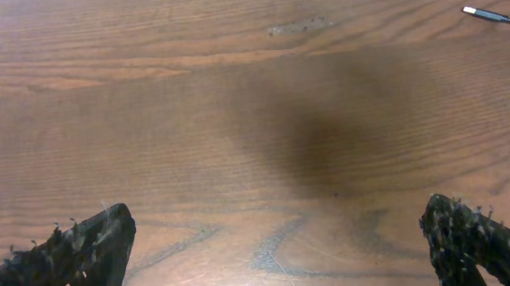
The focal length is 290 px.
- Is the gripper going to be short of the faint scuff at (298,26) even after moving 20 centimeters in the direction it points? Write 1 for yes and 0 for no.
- 1
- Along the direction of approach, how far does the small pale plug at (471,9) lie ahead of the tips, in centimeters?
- about 29.6 centimeters
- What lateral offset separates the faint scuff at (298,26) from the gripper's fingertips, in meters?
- right 0.033 meters
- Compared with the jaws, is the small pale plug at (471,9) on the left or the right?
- right
